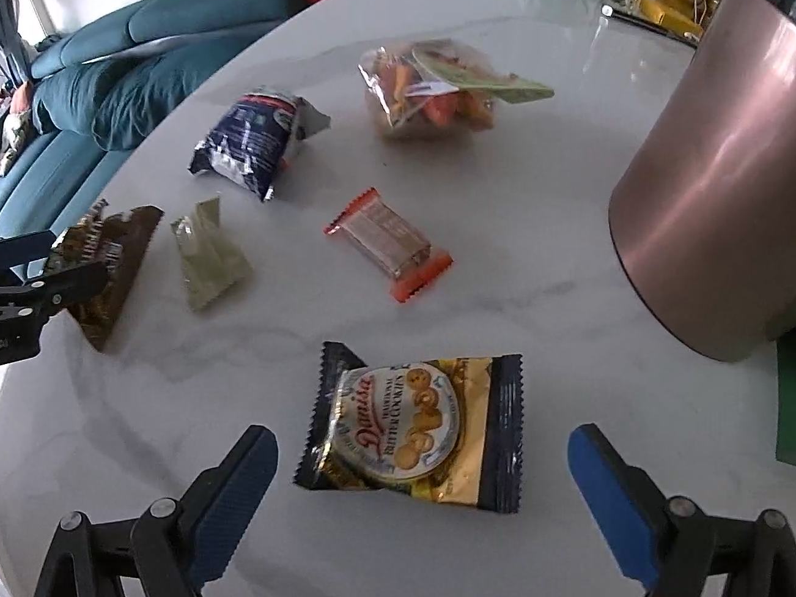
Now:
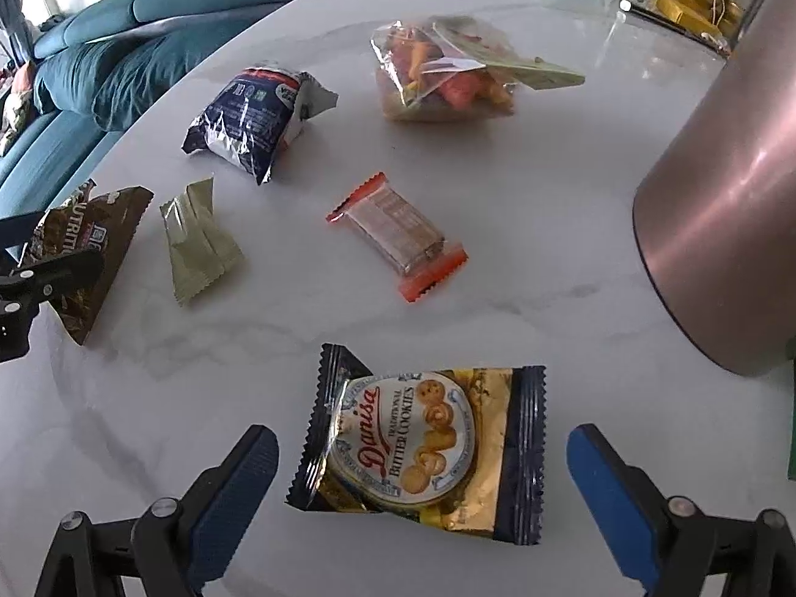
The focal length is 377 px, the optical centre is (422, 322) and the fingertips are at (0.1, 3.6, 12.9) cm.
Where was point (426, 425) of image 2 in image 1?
[415, 408]
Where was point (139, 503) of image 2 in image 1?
[154, 494]
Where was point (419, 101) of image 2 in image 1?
[404, 121]
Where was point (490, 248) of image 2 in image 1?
[475, 252]
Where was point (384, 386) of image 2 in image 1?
[377, 375]
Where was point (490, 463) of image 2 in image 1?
[473, 440]
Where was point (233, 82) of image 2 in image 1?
[234, 107]
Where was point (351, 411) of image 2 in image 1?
[349, 398]
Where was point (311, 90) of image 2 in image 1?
[306, 114]
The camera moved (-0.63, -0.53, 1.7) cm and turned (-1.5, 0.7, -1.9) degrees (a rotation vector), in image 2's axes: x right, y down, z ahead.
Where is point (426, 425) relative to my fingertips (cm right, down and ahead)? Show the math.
In image 1: (415, 408)
Lens distortion: small
Corrected for the turn = (415, 408) rotated by (1.5, -0.7, 1.9) degrees = (408, 397)
Shift in y = 397 - 425 = -28 px
Pixels from centre = 397 - 322 = 75 px
Depth = (focal length × move down - pixels from centre × move ahead) / shift = (377 × (-0.53) - 75 × 1.7) / (-28) = (-199.81 - 127.5) / (-28) = -327.31 / (-28) = 11.7 cm
Right of the camera = (x - centre x) × depth / focal length = (426 - 422) × 11.7 / 377 = 0.1 cm
Down from the camera = (y - centre y) × depth / focal length = (425 - 322) × 11.7 / 377 = 3.2 cm
Offset = (right, down, depth) - fingertips = (0.1, 3.2, 11.7) - (0.1, 3.6, 12.9) = (0.0, -0.4, -1.2) cm
Is that point where the fingertips would close? yes
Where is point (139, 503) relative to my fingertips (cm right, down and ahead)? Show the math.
In image 1: (154, 494)
Lens distortion: too large to triangulate
Depth ≈ 11.6 cm
Right of the camera ≈ -12.5 cm
Down from the camera ≈ 7.9 cm
Offset = (right, down, depth) - fingertips = (-12.5, 7.9, 11.6) - (0.1, 3.6, 12.9) = (-12.6, 4.3, -1.3) cm
Is that point where the fingertips would close? no
